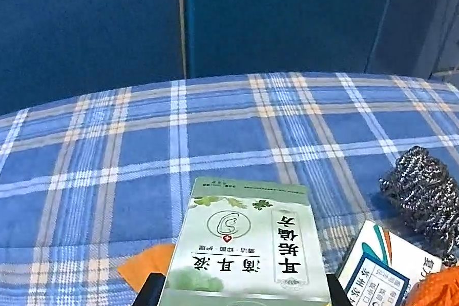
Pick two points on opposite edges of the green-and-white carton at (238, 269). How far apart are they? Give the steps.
True size: about 5.4 cm
Edges: (170, 264), (325, 277)
Size in the image = sqrt((325 - 170)^2 + (277 - 264)^2) = 156 px
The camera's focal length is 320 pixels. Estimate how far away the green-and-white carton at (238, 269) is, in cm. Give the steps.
Distance = focal length * true size / size in the image = 320 * 5.4 / 156 = 11.1 cm
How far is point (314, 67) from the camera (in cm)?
62.0
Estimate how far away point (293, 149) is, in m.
0.211
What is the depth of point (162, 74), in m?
0.466
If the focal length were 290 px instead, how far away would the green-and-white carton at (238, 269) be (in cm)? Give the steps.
Distance = focal length * true size / size in the image = 290 * 5.4 / 156 = 10.0 cm
